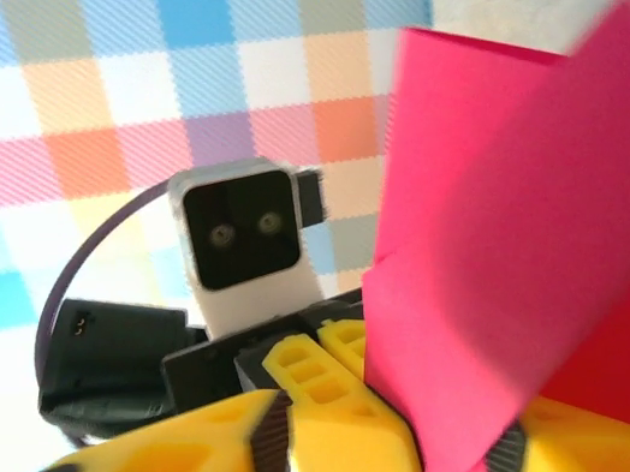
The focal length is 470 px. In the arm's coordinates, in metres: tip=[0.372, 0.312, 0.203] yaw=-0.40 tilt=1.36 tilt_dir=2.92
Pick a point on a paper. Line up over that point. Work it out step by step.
Paper: at (589, 160)
Going straight down, the gripper lands at: (444, 400)
Offset right in the image ≈ 0.010 m
Offset up in the image ≈ 0.058 m
Image right, in the arm's axes = (cos(yaw), sin(yaw)) = (cos(-0.40), sin(-0.40)) = (0.921, -0.389)
Image up, in the arm's axes = (-sin(yaw), cos(yaw)) = (0.389, 0.921)
Move = offset right * image right + offset up * image up = 0.010 * (0.921, -0.389) + 0.058 * (0.389, 0.921) = (0.032, 0.050) m
New position = tip + move = (0.372, 0.312) + (0.032, 0.050) = (0.404, 0.362) m
Length of the move = sqrt(0.032^2 + 0.050^2) = 0.059 m
Lined up before the move (within 0.02 m)? 0.059 >= 0.02, so no
